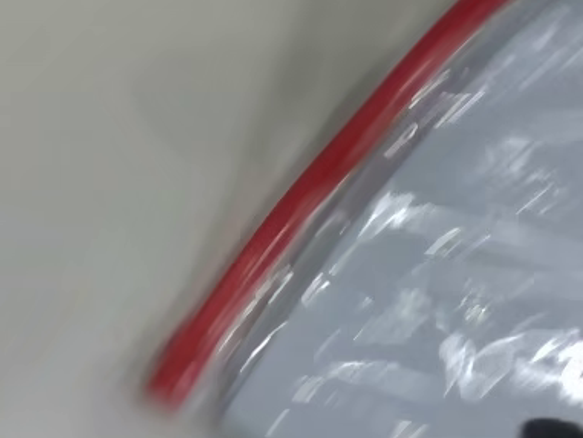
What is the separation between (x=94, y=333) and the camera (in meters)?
0.23

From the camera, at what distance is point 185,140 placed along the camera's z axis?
0.777 feet

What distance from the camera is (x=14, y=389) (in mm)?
218

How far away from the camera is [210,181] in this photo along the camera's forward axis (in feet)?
0.78

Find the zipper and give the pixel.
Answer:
(320, 189)

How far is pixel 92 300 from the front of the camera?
0.23 metres

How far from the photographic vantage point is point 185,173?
23.7 centimetres

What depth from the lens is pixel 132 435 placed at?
225 mm

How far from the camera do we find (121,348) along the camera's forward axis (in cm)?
23.0

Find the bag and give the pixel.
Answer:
(565, 248)

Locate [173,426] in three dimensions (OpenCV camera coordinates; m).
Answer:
(-0.029, 0.051, 0.229)
